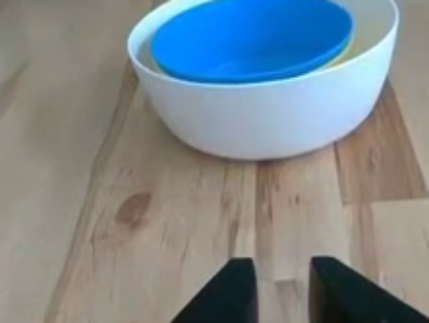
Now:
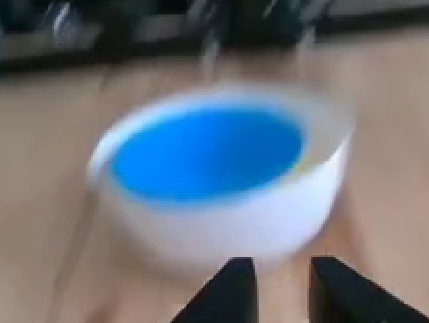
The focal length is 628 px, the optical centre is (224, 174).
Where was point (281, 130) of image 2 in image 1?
[325, 16]
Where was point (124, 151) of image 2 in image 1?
[161, 35]
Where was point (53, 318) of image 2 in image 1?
[89, 201]
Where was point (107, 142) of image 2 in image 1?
[143, 27]
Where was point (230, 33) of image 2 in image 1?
out of view
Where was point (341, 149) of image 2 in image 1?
[390, 36]
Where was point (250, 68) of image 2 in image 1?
out of view
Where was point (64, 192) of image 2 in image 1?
[99, 83]
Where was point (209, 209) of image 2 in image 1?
[251, 91]
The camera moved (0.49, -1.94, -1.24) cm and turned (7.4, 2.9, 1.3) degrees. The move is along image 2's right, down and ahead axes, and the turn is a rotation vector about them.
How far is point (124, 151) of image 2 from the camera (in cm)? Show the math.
Same point in image 1: (161, 35)
Lens distortion: small
With the camera's turn undone = (161, 35) rotated by (-7.4, -2.9, -1.3) degrees = (128, 119)
Disparity in y = 119 - 151 = -32 px
Pixels from centre = 119 - 174 = -55 px
Depth = (focal length · move down - pixels from centre · move ahead) / disparity = (628 · (-1.94) - (-55) · (-1.24)) / (-32) = (-1218.32 - 68.2) / (-32) = -1286.52 / (-32) = 40.2 cm
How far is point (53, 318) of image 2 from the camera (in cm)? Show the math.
Same point in image 1: (89, 201)
Lens distortion: small
With the camera's turn undone = (89, 201) rotated by (-7.4, -2.9, -1.3) degrees = (55, 288)
Disparity in y = 288 - 318 = -30 px
Pixels from centre = 288 - 174 = 114 px
Depth = (focal length · move down - pixels from centre · move ahead) / disparity = (628 · (-1.94) - 114 · (-1.24)) / (-30) = (-1218.32 - (-141.36)) / (-30) = -1076.96 / (-30) = 35.9 cm
